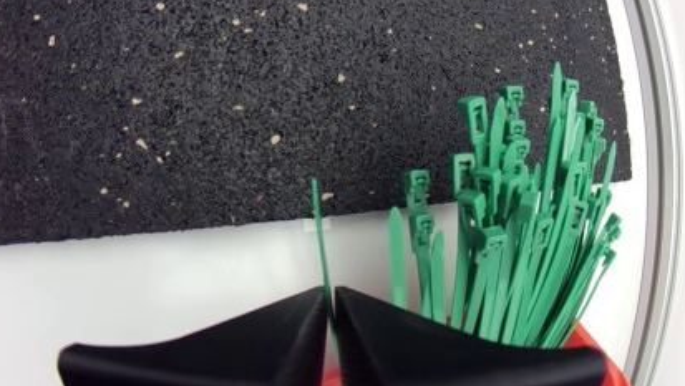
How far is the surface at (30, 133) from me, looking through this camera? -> I'd estimate 13.5cm.
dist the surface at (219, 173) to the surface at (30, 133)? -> roughly 10.2cm
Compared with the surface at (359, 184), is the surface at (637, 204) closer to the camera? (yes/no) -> No.
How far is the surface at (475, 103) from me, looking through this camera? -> Depth: 11.1cm.
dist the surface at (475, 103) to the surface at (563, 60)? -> Around 20.5cm, point to point.
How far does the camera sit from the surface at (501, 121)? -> That's 11.8cm.
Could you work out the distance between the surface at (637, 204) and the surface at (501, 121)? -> About 34.2cm apart.
